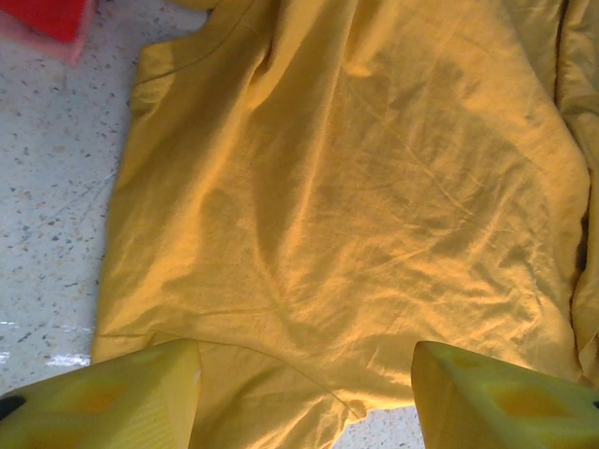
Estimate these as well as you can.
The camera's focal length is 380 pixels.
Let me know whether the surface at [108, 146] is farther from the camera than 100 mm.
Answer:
Yes
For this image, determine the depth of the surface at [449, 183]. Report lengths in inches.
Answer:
About 12.4 in
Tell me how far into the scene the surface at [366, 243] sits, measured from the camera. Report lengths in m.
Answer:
About 0.285 m
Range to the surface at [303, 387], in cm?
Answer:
About 27.1 cm
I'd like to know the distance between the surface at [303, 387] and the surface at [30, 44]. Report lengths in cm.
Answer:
About 26.1 cm
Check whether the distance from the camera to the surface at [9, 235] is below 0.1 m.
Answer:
No
